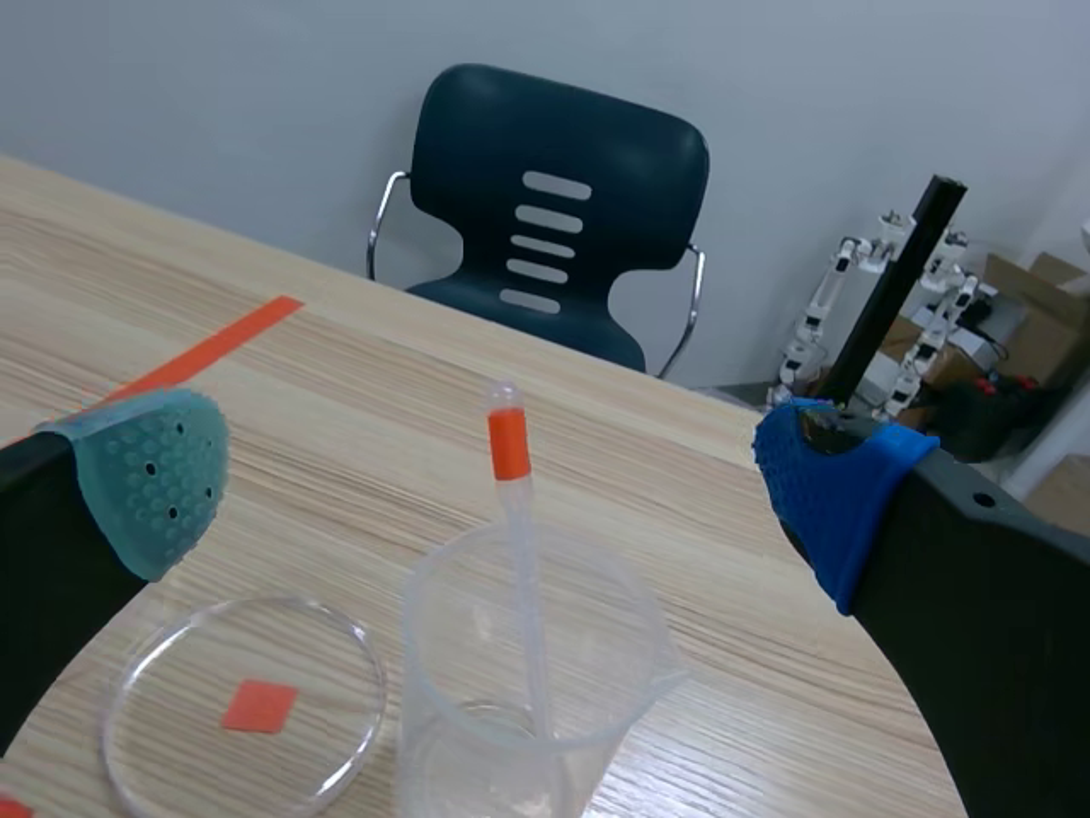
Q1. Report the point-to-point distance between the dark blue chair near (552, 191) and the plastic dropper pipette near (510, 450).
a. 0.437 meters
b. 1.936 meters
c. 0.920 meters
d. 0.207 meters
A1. c

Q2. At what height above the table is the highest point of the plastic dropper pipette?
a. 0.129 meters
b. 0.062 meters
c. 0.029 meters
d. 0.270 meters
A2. a

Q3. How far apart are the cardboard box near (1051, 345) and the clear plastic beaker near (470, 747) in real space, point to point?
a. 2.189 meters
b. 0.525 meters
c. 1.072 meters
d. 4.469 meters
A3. a

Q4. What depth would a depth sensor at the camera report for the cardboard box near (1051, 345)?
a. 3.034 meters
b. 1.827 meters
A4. b

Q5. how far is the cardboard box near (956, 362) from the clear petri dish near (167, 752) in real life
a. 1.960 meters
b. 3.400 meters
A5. a

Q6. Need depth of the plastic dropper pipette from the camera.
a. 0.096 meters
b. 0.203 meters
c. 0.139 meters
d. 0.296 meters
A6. b

